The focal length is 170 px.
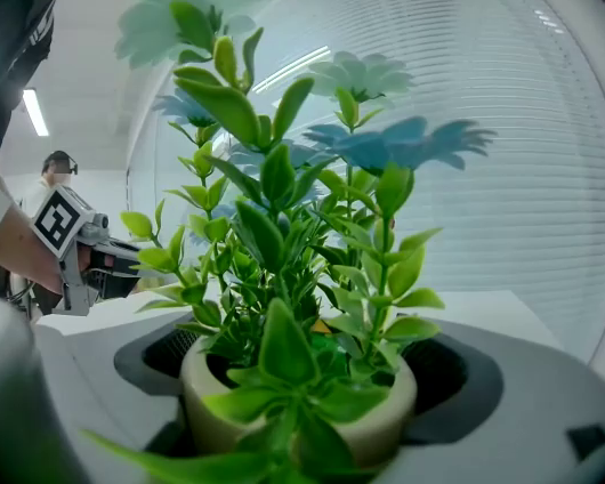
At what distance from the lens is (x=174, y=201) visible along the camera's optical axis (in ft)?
2.458

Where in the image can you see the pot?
[371,422]

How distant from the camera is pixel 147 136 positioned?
944 millimetres

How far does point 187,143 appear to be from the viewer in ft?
2.014

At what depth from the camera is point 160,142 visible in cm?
78.6

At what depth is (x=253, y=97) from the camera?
400 mm

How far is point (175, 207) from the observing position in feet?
2.451

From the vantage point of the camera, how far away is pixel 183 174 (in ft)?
2.159

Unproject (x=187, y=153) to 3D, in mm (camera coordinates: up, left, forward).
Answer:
(390, 515, 622)

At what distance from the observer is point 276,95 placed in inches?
14.11
